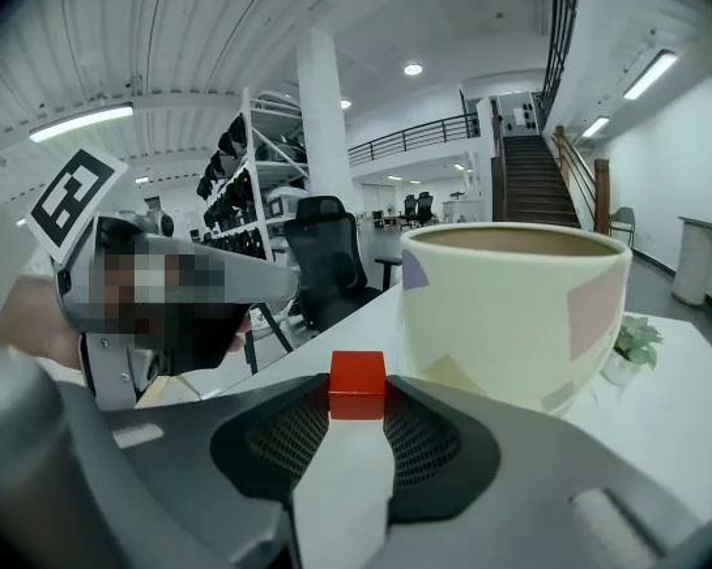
Could you figure out which of the round cream container at (x=520, y=317) and the small red block at (x=358, y=381) is farther away?
small red block
Could you figure out which of the spot at pixel (x=396, y=336) and the spot at pixel (x=250, y=185) is farther away?
spot at pixel (x=250, y=185)
Could you figure out which of the spot at pixel (x=372, y=445) and the spot at pixel (x=269, y=158) is farther away?
spot at pixel (x=269, y=158)
Could you figure out which of the spot at pixel (x=538, y=251) and the spot at pixel (x=534, y=192) is farther away?
spot at pixel (x=534, y=192)
i need the depth for the spot at pixel (x=383, y=410)
Report lengths in cm. Number only.
10.3
how far the small red block at (x=358, y=381) from the spot at pixel (x=538, y=251)
Report lengths in cm. Number only.
21.5
